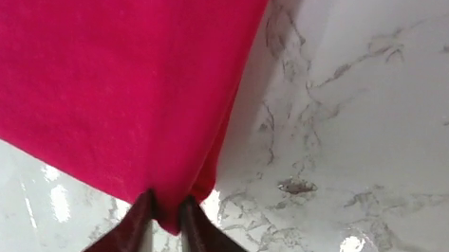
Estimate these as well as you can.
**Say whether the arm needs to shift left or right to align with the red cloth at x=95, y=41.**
The red cloth at x=95, y=41? left.

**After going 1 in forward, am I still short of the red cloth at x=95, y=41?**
Yes.

